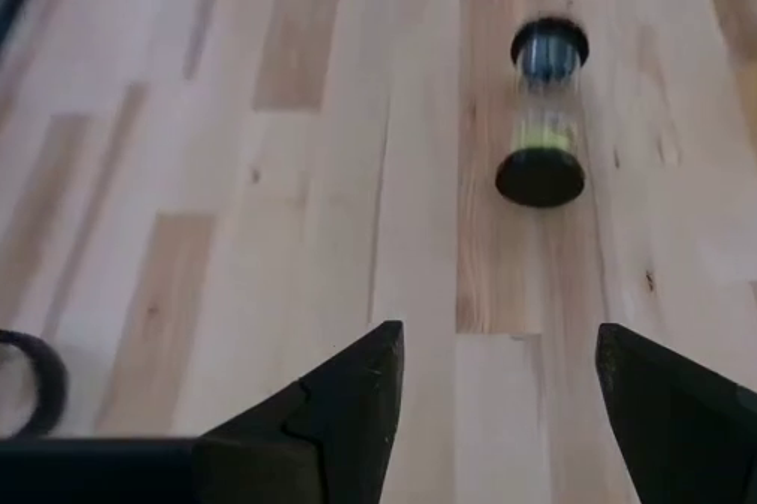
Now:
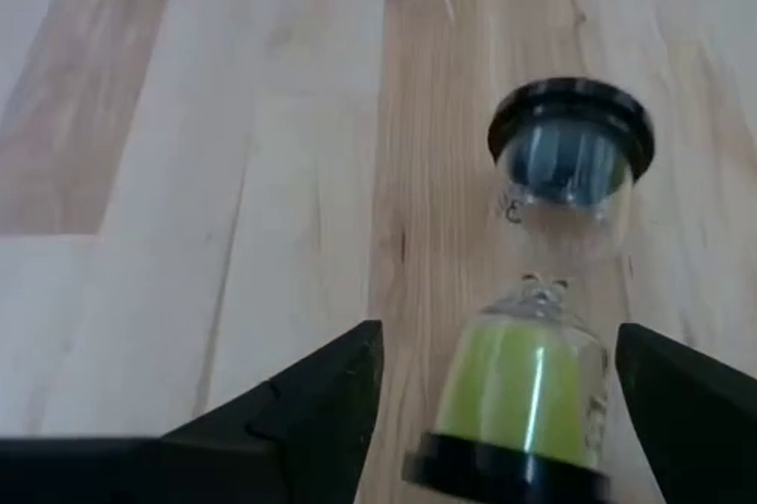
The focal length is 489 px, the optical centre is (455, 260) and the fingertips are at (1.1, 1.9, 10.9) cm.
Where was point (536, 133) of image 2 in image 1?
[534, 44]
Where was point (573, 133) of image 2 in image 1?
[551, 41]
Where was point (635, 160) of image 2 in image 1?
[581, 53]
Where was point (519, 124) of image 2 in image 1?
[525, 40]
